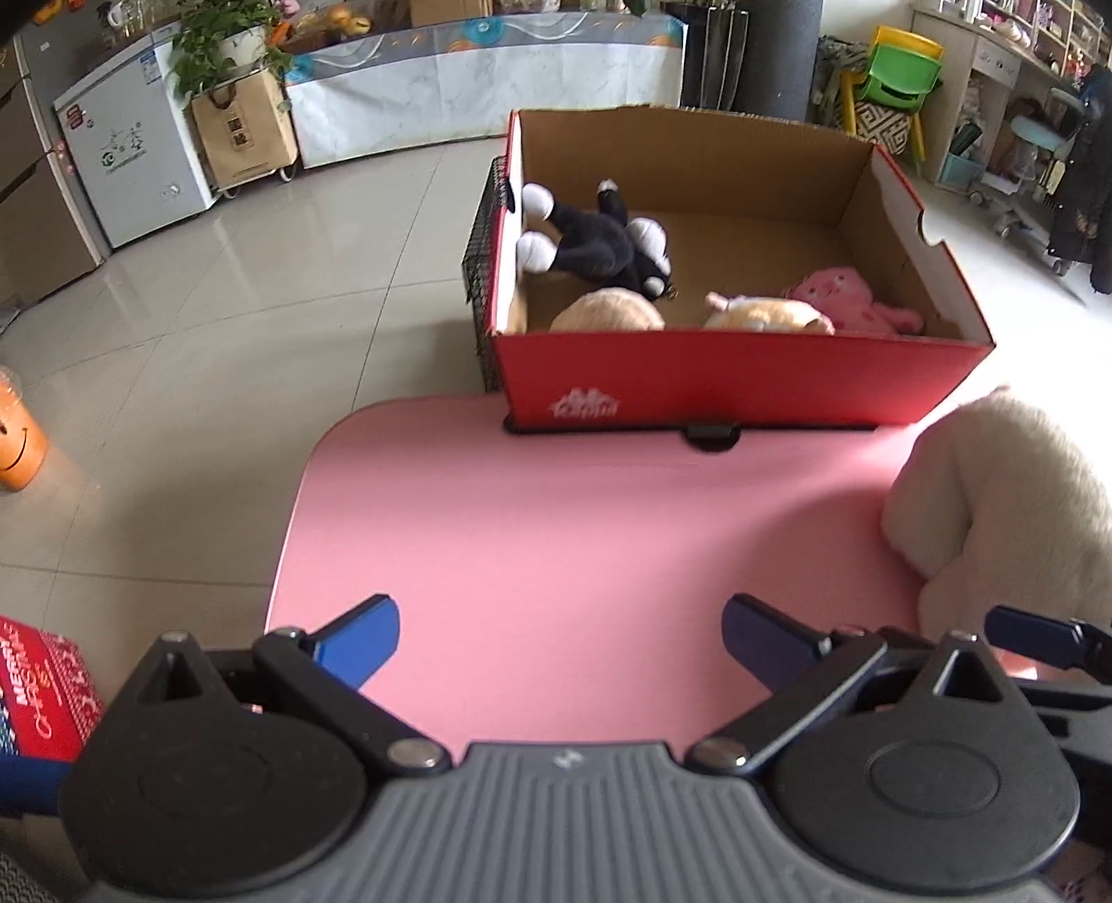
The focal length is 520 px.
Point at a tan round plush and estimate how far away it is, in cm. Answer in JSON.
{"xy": [608, 308], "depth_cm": 29.8}
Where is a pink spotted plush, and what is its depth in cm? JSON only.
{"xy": [835, 293], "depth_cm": 34.4}
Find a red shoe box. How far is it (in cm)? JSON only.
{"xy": [758, 205], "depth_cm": 41.9}
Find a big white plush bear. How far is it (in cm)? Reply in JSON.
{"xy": [998, 509], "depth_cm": 21.1}
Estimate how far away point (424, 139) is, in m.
1.314
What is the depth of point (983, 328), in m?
0.252
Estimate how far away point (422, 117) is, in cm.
124.8
